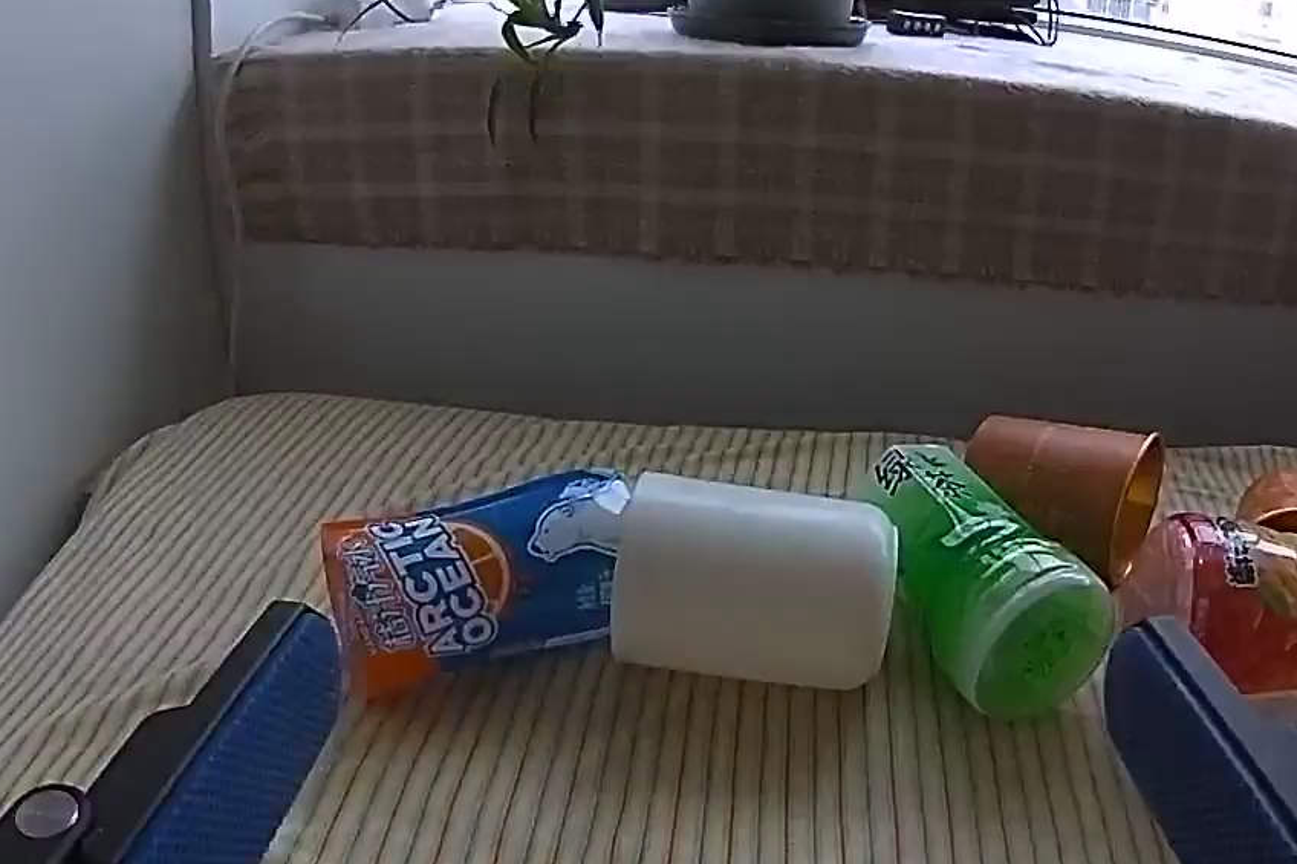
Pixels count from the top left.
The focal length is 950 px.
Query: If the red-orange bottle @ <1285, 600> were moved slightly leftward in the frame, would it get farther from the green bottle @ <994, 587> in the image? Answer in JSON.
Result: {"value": "no"}
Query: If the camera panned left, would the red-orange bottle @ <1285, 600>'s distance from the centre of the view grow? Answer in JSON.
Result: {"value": "yes"}
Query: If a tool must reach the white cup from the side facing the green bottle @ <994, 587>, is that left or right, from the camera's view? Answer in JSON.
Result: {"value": "right"}
